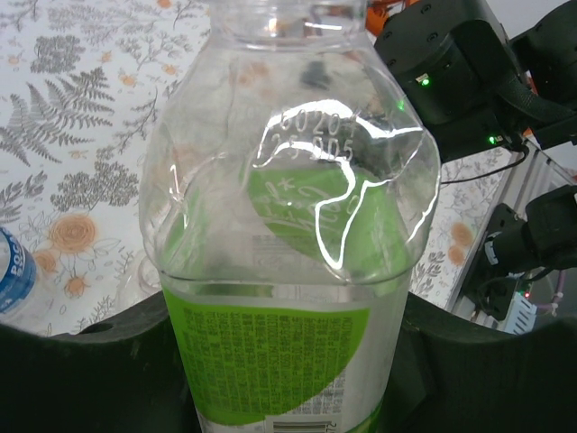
Tell me the distance from the viewpoint to the green label located at (279, 352). A rough figure will do. Answer: I'd say 6 cm.
what is distance of the blue-labelled bottle located at (13, 272) to the camera
A rough figure will do. Answer: I'd say 22 cm.
Distance from the green label located at (279, 352) to the spot at pixel (211, 386)? A rough figure will do. Answer: About 2 cm apart.
depth of the spot at pixel (211, 386)
A rough figure will do. Answer: It's about 7 cm away.
What's the camera depth reading for the spot at pixel (123, 276)? A rough figure will do. Answer: Somewhere near 35 cm.
